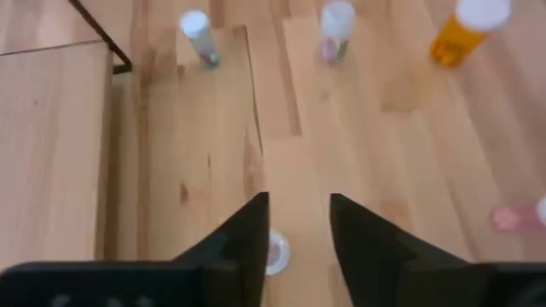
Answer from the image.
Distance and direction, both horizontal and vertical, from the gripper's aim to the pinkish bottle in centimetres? Go 0.9 cm to the left and 11.8 cm down.
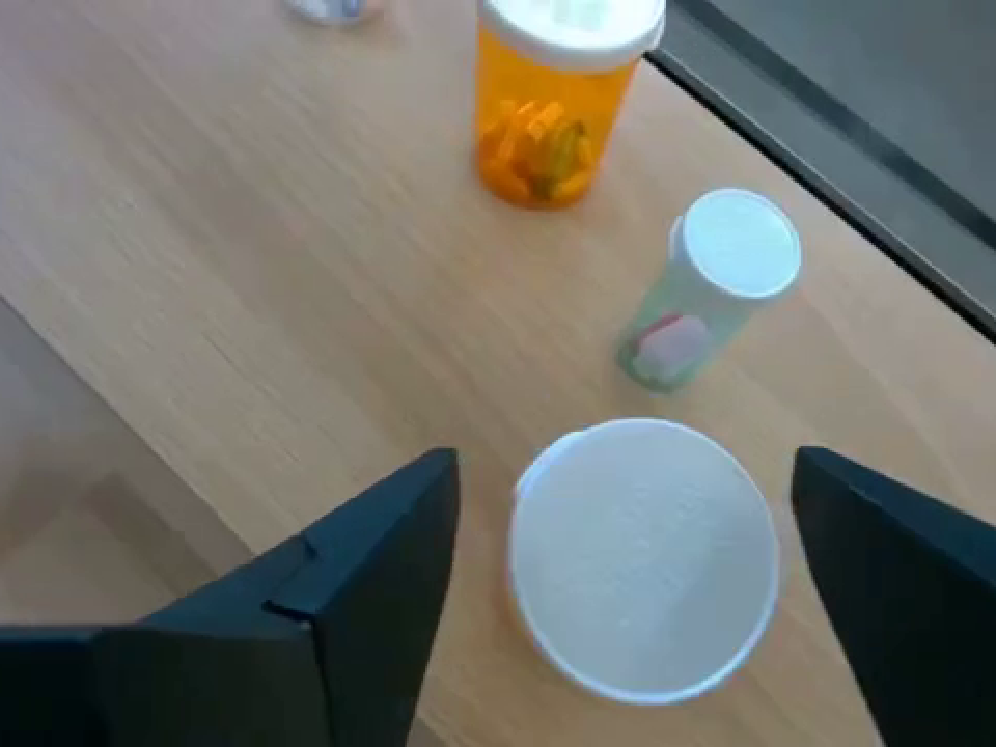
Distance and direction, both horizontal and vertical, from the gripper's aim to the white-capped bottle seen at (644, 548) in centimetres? Go 0.0 cm to the right and 0.8 cm down.
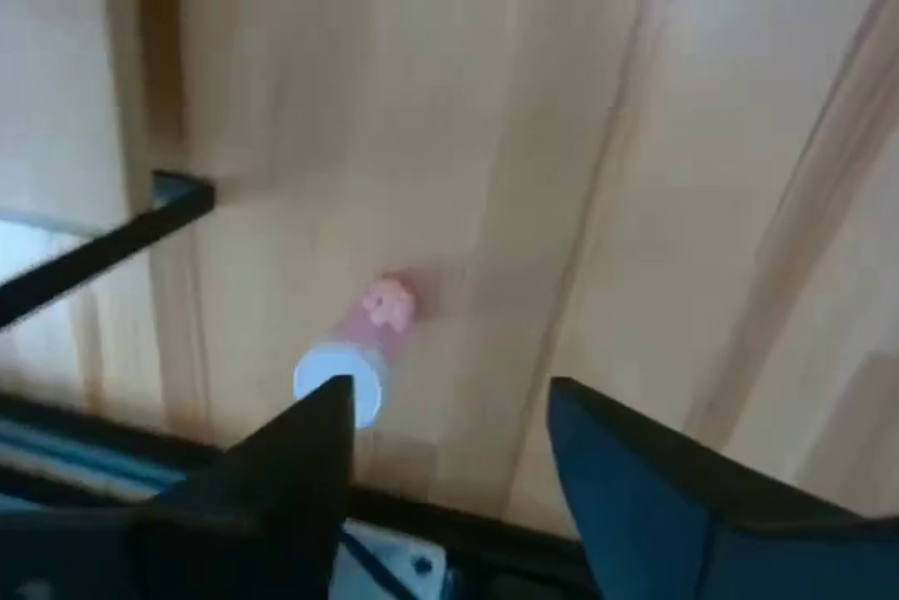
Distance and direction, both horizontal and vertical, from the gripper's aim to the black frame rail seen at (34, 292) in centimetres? Go 9.7 cm to the left and 1.5 cm up.
